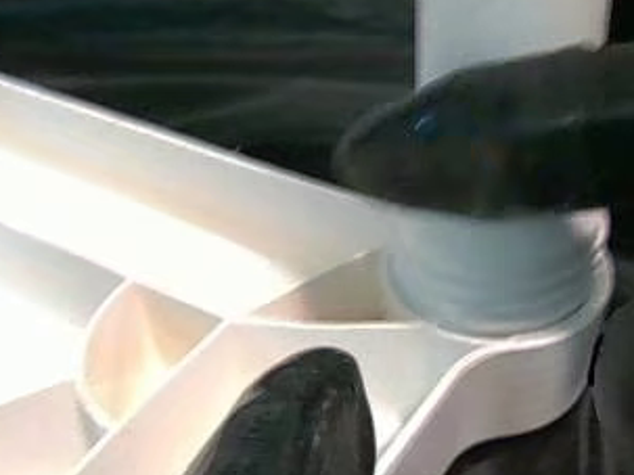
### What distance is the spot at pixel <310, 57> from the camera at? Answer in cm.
The spot at pixel <310, 57> sits about 30.9 cm away.

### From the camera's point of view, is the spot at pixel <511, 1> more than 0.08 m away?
Yes

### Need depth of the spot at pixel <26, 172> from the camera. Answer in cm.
About 26.1 cm.

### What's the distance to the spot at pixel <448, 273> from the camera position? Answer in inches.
About 6.5 in.

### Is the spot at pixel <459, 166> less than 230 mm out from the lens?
Yes

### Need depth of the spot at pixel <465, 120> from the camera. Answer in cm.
Maybe 13.5 cm.

